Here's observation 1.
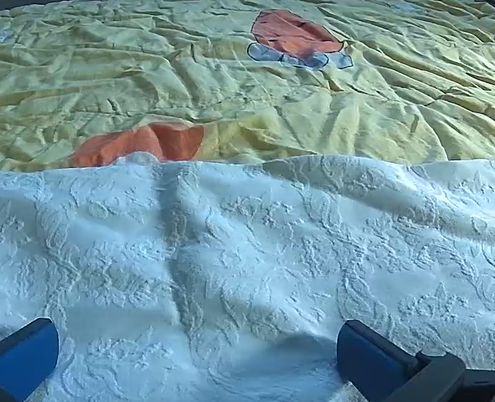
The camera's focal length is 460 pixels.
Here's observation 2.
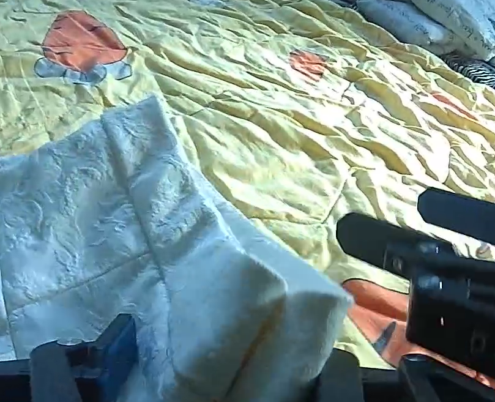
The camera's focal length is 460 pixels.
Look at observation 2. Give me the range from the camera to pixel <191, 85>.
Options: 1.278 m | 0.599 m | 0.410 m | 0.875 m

0.410 m

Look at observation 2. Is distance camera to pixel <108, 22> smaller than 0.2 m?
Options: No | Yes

No

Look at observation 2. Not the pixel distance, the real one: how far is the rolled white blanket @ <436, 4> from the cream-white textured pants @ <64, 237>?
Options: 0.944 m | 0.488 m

0.944 m

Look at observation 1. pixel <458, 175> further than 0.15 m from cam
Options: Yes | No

Yes

